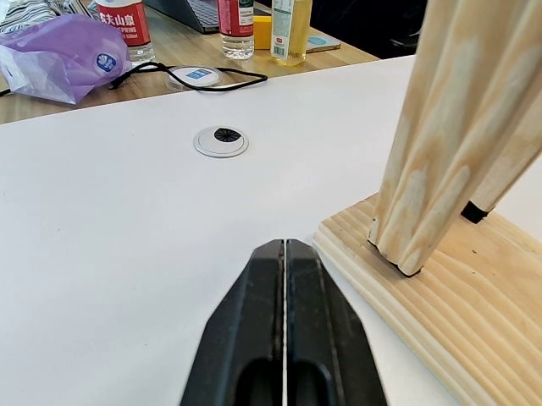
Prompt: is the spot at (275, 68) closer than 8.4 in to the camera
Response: No

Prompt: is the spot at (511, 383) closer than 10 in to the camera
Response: Yes

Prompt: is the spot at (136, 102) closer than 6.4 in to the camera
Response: No

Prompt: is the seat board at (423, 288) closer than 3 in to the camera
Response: No

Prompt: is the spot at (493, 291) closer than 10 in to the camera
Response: Yes

